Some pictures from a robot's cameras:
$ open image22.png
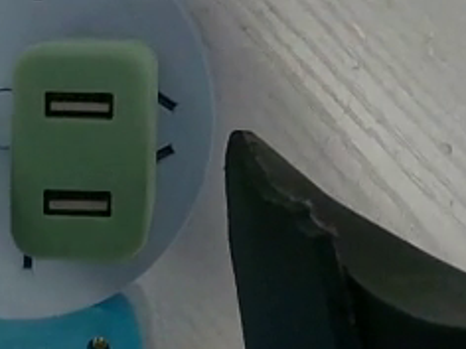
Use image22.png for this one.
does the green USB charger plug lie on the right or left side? left
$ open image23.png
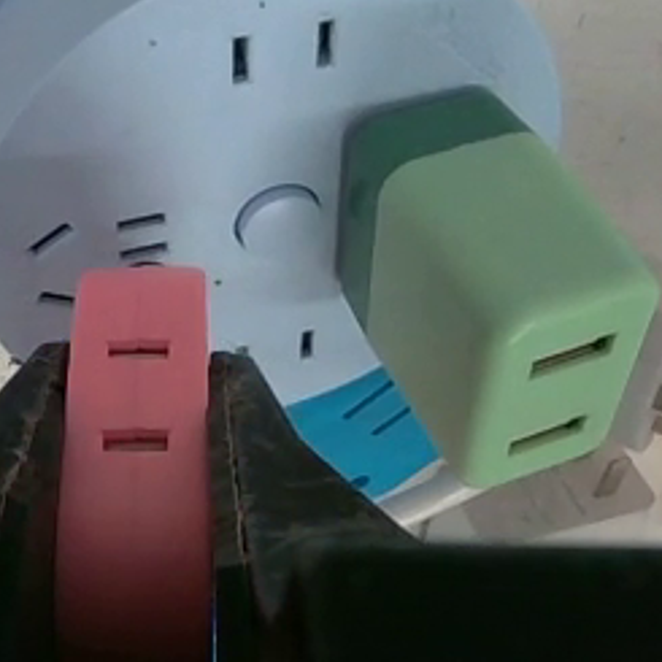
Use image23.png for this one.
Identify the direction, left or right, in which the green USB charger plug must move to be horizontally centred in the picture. left
